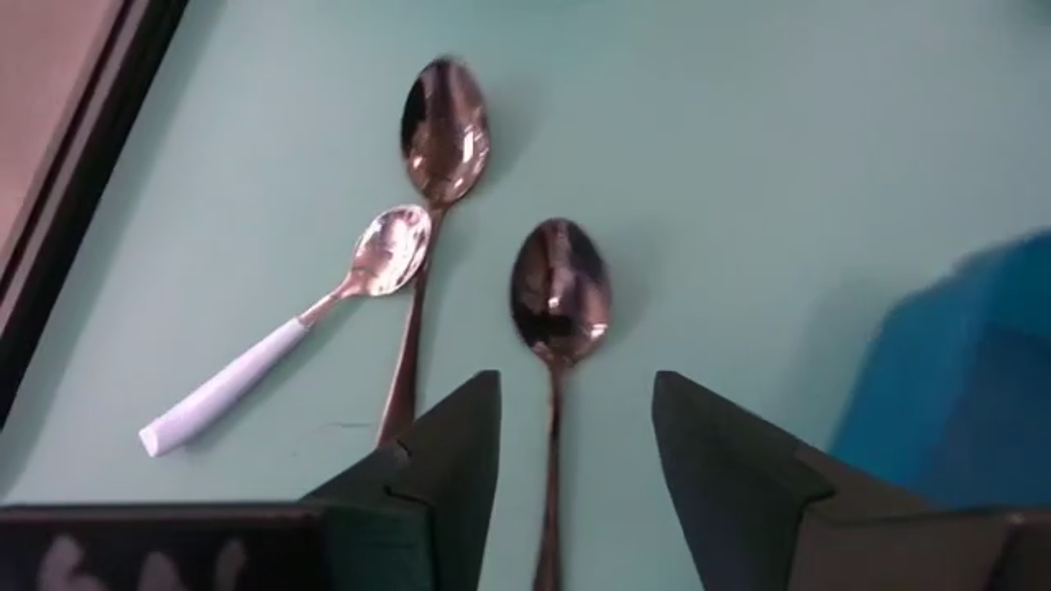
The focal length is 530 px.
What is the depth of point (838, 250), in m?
0.196
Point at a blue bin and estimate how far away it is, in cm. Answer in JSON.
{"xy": [917, 445], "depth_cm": 13.5}
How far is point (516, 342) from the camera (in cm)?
21.6
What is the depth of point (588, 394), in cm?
20.9
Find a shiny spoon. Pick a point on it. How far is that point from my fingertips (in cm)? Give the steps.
Where the fingertips would meet: pixel (579, 393), depth ~ 11.0 cm
Shiny spoon: pixel (391, 243), depth ~ 22.7 cm
Ahead = object depth - fingertip depth = 22.7 - 11.0 = 11.7 cm
Right of the fingertips ~ -6.9 cm
Down from the fingertips ~ -4.3 cm
Straight-line distance = sqrt(ahead**2 + right**2 + down**2) = sqrt(11.7**2 + (-6.9)**2 + (-4.3)**2) = 14.2 cm
